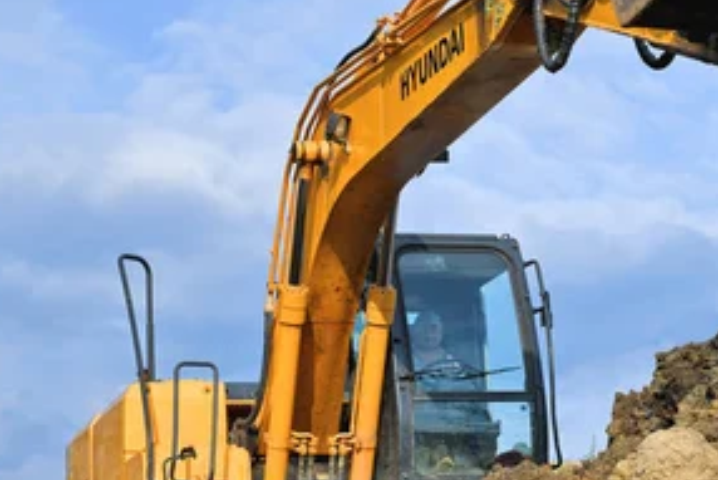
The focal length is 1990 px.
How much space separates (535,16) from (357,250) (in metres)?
3.02

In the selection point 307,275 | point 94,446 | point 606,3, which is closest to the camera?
point 606,3

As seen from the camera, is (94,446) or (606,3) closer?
(606,3)

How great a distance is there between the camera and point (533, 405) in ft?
36.9

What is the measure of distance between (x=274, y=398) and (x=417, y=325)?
923 millimetres

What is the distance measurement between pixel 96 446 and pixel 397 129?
3.91 meters

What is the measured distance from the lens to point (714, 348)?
10255mm

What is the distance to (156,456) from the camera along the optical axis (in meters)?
11.9

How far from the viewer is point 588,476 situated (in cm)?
893

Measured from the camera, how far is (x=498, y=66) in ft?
31.1

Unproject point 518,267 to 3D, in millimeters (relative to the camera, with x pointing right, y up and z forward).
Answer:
(935, -163, 11641)

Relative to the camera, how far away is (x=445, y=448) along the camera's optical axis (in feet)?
36.8

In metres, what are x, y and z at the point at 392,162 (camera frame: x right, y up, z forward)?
(0.18, 0.42, 10.66)

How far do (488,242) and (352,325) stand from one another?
99cm

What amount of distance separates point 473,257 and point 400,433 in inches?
49.1

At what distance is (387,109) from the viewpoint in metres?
10.5

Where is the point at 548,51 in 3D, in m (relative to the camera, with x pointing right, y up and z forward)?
(0.81, 0.81, 8.49)

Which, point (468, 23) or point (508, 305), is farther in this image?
point (508, 305)

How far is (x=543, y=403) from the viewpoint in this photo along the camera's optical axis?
11.3 metres

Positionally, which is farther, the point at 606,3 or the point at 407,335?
the point at 407,335

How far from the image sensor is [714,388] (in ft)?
32.1

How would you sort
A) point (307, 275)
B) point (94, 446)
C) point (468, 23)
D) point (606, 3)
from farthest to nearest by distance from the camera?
point (94, 446) → point (307, 275) → point (468, 23) → point (606, 3)

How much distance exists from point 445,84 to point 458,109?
0.24 meters
